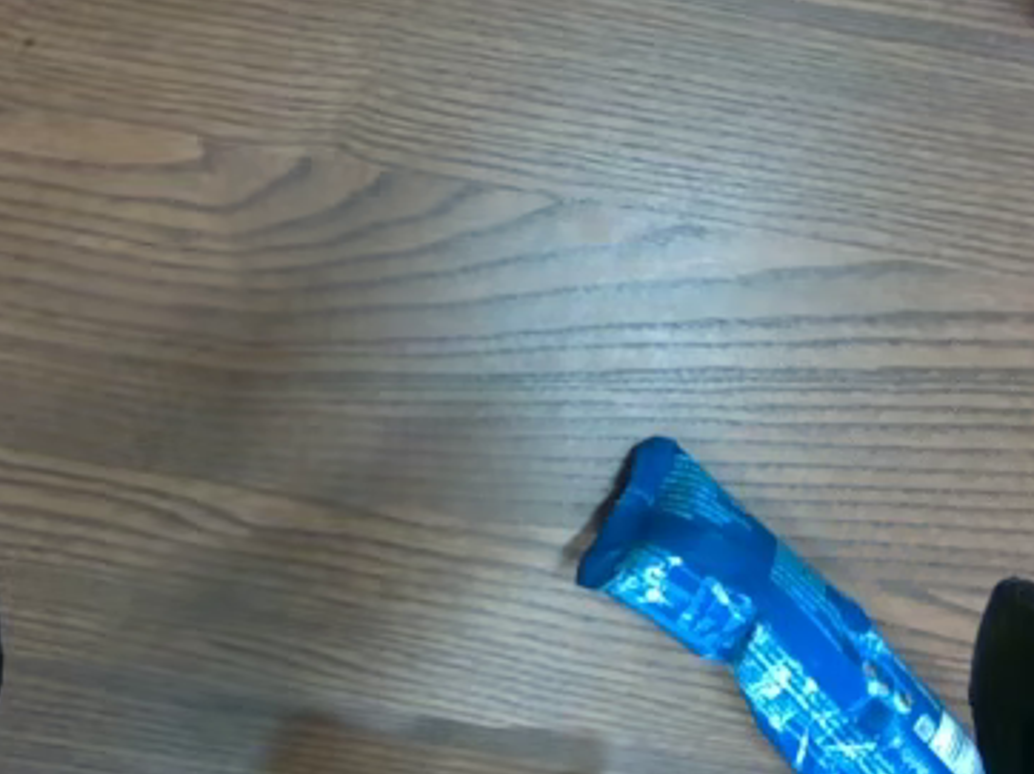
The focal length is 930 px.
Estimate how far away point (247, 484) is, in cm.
33.4
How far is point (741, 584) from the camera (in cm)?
30.9
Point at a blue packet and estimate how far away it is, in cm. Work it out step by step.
Position in the image: (689, 561)
Edges: (749, 702), (843, 598)
Size in the image = sqrt((843 - 749)^2 + (702 - 598)^2) = 140 px
Physical size: about 4.8 cm
Depth = focal length * physical size / size in the image = 930 * 4.8 / 140 = 31.9 cm
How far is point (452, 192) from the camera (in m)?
0.34
